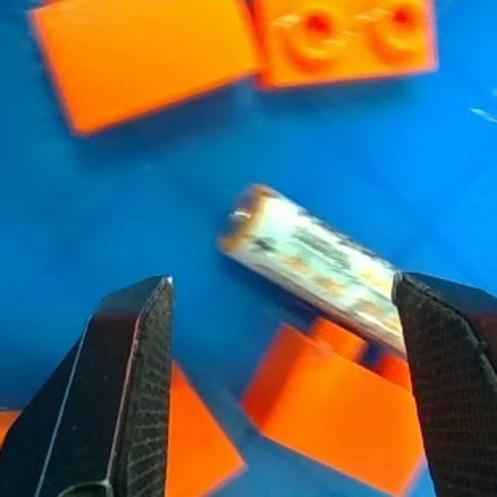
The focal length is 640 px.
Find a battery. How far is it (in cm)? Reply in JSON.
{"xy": [315, 270], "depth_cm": 11.3}
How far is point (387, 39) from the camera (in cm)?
11.0
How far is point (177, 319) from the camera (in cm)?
11.8
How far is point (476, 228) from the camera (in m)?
0.13
